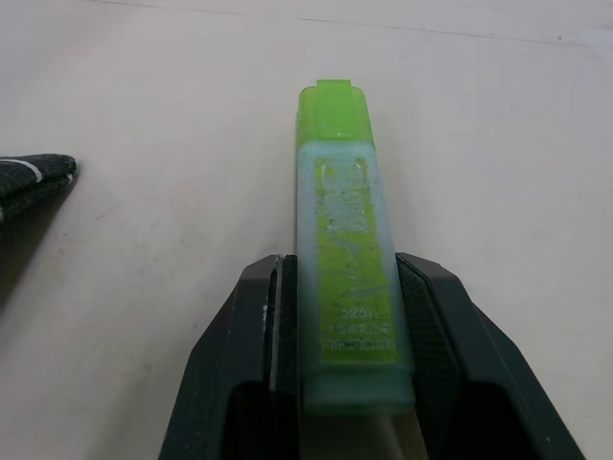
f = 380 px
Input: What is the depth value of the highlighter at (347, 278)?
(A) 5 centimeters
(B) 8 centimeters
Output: B
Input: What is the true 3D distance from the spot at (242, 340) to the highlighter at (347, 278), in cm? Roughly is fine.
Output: 3 centimeters
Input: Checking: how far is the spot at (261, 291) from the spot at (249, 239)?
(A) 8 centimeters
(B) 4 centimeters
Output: B
